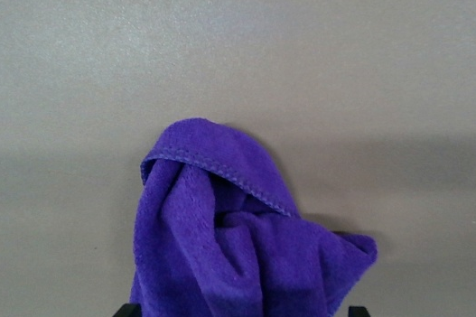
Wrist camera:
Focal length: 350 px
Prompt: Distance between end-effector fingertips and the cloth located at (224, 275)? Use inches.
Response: ~1.0 in

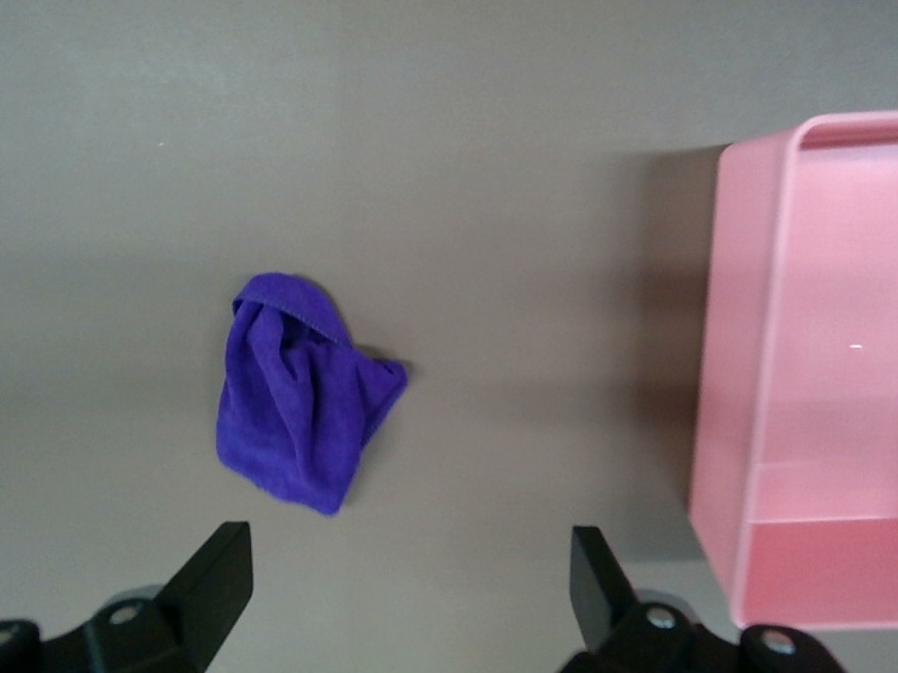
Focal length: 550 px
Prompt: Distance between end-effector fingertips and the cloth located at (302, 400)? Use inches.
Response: ~8.7 in

